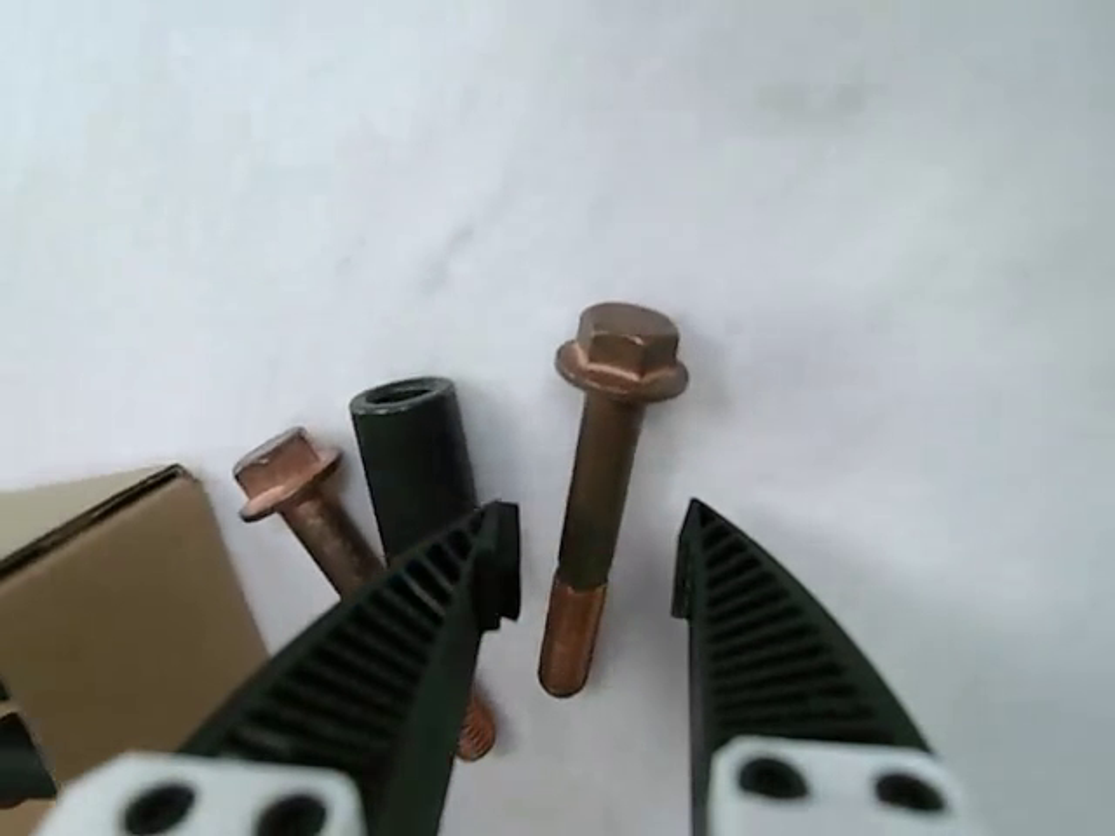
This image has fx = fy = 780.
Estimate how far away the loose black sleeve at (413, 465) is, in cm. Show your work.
Physical size ≈ 1.9 cm
Opposite edges: (367, 477), (468, 452)
Size in the image = sqrt((468 - 367)^2 + (477 - 452)^2) = 104 px
Distance from the camera = focal length * physical size / size in the image = 780 * 1.9 / 104 = 14.2 cm
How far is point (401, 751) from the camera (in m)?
0.083
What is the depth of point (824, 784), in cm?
7.2
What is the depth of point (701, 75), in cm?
12.6
